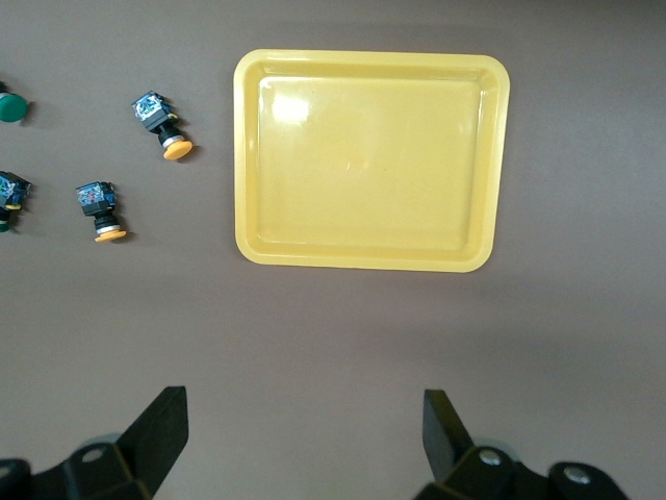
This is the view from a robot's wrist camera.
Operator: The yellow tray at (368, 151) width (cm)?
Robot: about 33.6 centimetres
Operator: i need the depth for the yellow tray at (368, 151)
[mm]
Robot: about 527 millimetres
